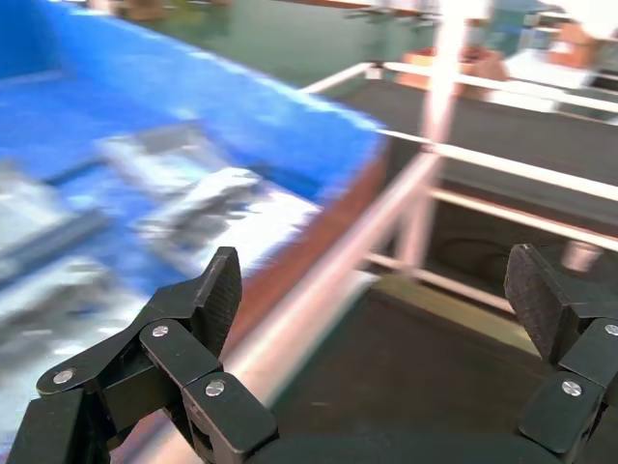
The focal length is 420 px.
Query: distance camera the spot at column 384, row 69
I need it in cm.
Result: 165.7 centimeters
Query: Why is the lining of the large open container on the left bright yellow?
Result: It's blue, not yellow.
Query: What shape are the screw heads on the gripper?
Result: Round
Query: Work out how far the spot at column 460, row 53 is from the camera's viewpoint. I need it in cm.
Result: 51.3 centimeters
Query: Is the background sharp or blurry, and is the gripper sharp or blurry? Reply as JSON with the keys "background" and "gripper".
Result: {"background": "blurry", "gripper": "sharp"}
